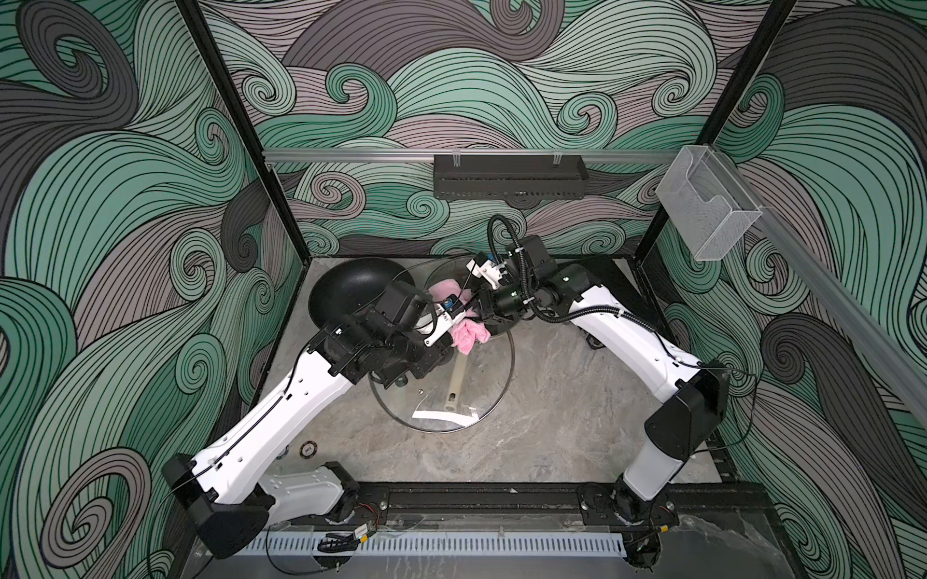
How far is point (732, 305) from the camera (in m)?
0.87
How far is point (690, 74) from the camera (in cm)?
82.6
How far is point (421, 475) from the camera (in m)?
0.80
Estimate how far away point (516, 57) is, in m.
0.80
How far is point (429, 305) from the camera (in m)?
0.53
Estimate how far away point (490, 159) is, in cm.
96.1
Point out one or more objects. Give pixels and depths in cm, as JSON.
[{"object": "black base rail", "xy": [590, 503], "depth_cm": 73.3}, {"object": "red poker chip", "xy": [308, 449], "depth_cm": 82.6}]
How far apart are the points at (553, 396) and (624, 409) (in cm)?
17.9
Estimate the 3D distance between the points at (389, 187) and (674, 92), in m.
0.79
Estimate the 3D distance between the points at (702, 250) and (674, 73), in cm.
42.4
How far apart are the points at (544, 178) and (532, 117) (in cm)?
15.8
